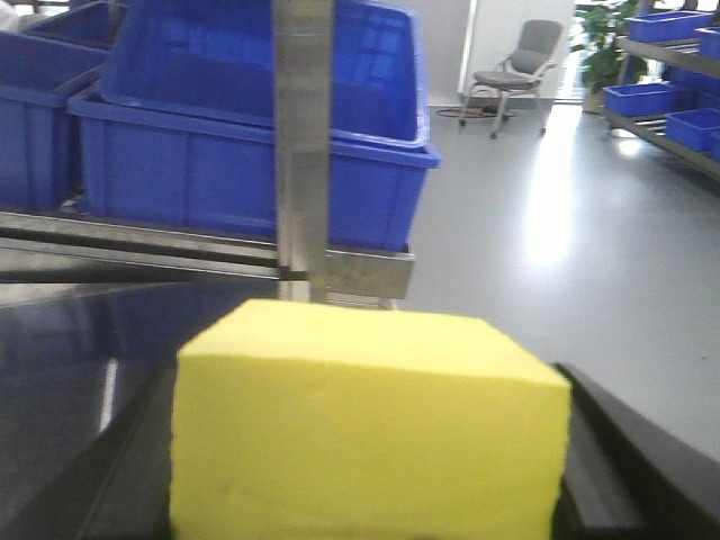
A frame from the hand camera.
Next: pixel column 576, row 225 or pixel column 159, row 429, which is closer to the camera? Pixel column 159, row 429.
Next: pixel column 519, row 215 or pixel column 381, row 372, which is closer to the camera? Pixel column 381, row 372.
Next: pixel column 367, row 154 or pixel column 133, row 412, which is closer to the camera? Pixel column 133, row 412.
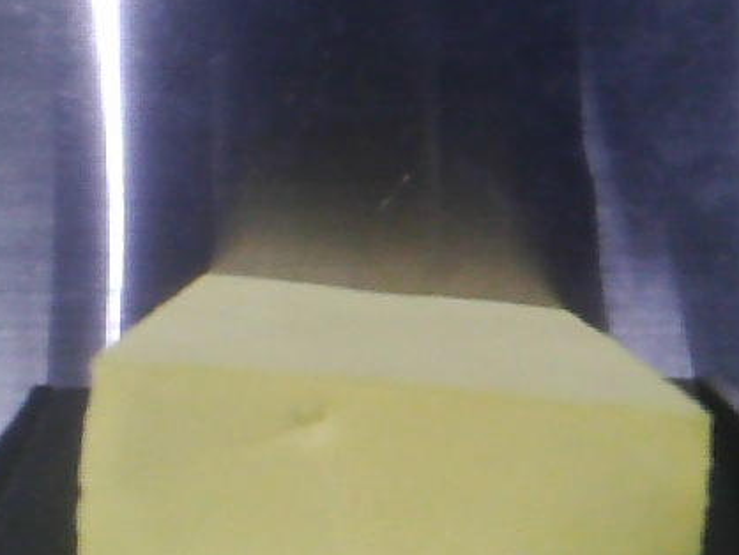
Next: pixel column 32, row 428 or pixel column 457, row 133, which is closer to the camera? Pixel column 32, row 428.
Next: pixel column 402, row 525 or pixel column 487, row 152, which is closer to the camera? Pixel column 402, row 525.
